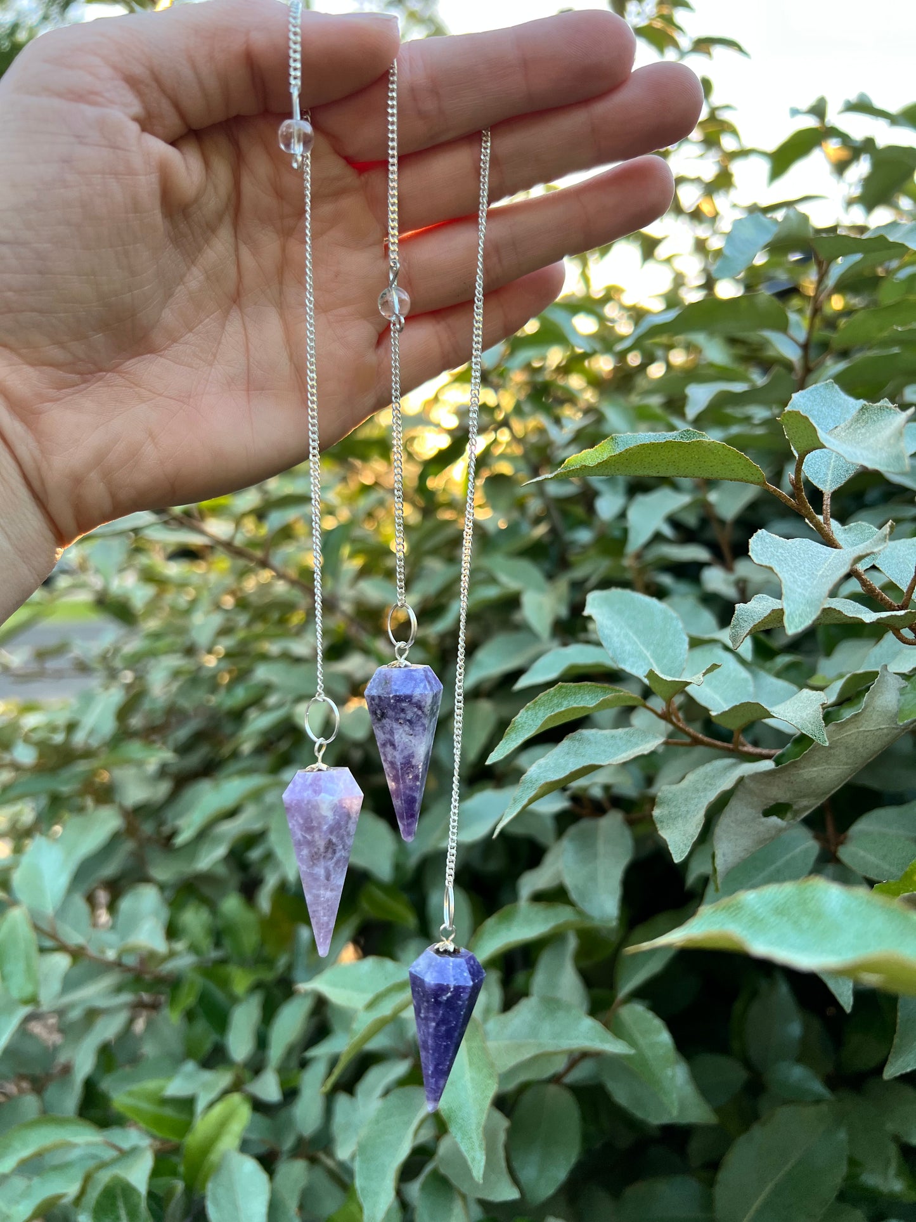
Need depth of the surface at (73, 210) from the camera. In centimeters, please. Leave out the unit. 32.3
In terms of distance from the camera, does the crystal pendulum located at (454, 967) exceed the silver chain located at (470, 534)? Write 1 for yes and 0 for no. 0
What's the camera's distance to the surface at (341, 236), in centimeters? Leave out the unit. 36.3
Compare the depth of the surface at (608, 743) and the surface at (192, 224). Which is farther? surface at (192, 224)
